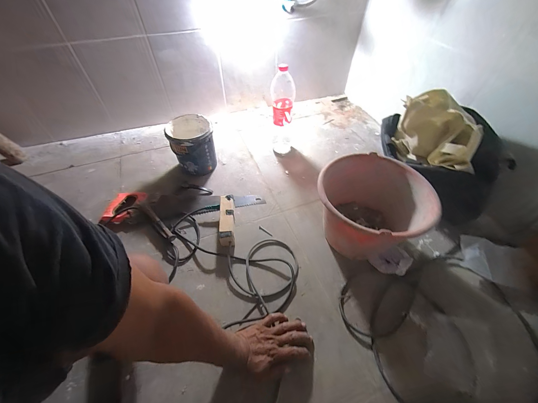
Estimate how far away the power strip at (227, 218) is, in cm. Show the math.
Endpoints: (226, 195), (226, 246)
Real size ≈ 15.7 cm
Apparent size = 246 − 195 = 51 px
Focal length ≈ 230 px
Depth = focal length × real size / apparent size = 230 × 15.7 / 51 = 70.8 cm
